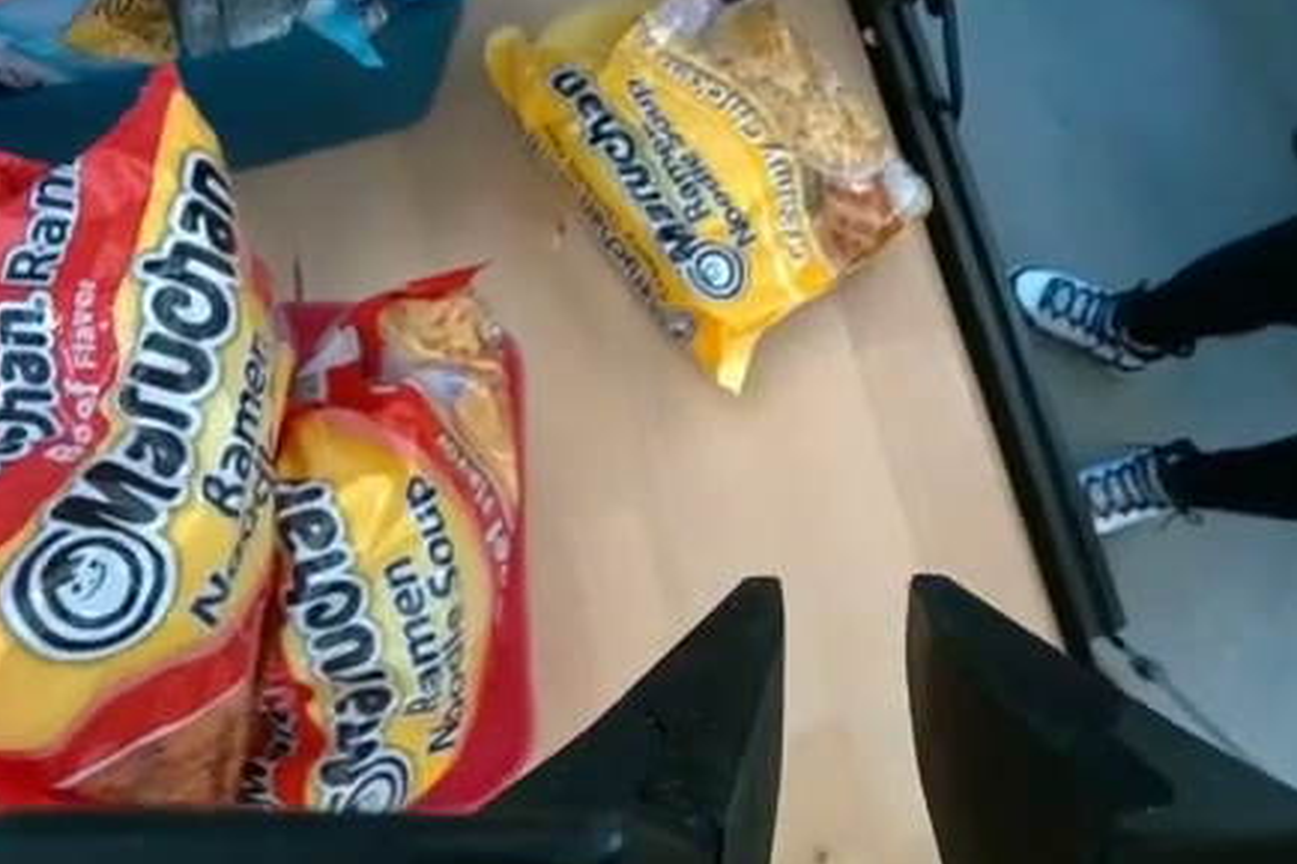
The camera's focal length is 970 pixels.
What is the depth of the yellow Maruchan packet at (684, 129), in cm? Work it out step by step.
Physical size ≈ 13.1 cm
Endpoints: (575, 14), (832, 286)
Size in the image = √((832 − 575)² + (286 − 14)²) = 374 px
Depth = focal length × physical size ÷ size in the image = 970 × 13.1 ÷ 374 = 34.0 cm
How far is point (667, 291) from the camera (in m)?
0.323
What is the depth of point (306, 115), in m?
0.297
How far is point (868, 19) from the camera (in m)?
0.416
